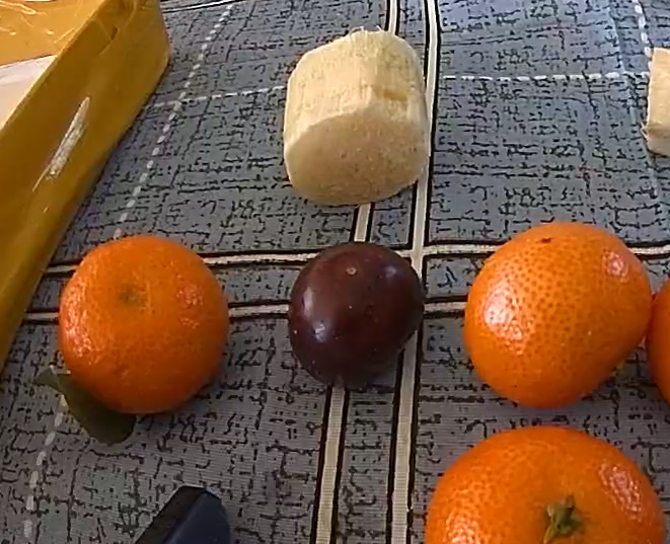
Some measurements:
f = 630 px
<question>Compare the spot at x=519, y=479 with the spot at x=300, y=22: which one is closer to the camera?</question>
<answer>It looks like the spot at x=519, y=479 is nearer.</answer>
<question>Camera distance of the spot at x=572, y=196, in cm?</question>
<answer>Estimated at 14.7 cm.</answer>
<question>Tell me the distance from the viewpoint to the spot at x=129, y=33. [cm]</question>
<answer>Approximately 18.7 cm.</answer>
<question>Determine whether the spot at x=102, y=399 or the spot at x=229, y=274 is closer to the camera.</question>
<answer>Looks like the spot at x=102, y=399.</answer>
